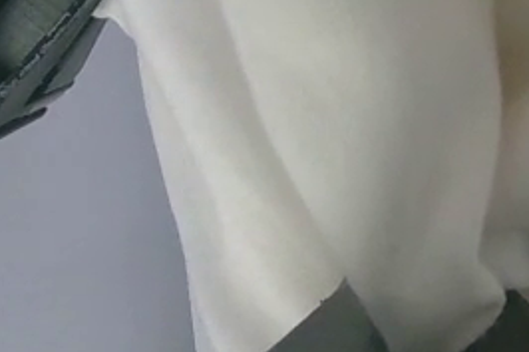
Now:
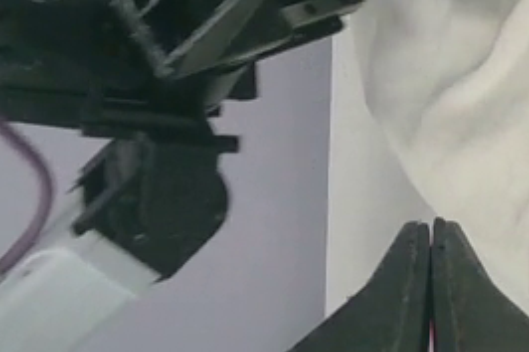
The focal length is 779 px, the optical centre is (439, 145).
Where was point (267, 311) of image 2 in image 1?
[116, 321]
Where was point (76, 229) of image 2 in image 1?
moved
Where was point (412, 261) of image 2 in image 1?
on the gripper
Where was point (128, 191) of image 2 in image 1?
moved
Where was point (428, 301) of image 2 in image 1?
on the gripper
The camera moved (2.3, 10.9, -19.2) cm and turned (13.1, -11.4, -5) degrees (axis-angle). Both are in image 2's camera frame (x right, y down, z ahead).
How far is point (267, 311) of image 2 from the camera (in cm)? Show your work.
Same point in image 1: (116, 321)
Lens distortion: small
Without the rotation = (116, 321) rotated by (-13.1, 11.4, 5) degrees = (247, 480)
Shift in y = 480 − 311 = 169 px
Pixels from centre = 480 − 145 = 335 px
Depth = (focal length × move down − pixels from centre × move ahead) / shift = (779 × 10.9 − 335 × (-19.2)) / 169 = (8491.1 − (-6432)) / 169 = 14923.1 / 169 = 88.3 cm
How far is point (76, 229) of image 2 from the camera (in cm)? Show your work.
Same point in image 1: it moved, so can't triangulate
Depth ≈ 38.6 cm
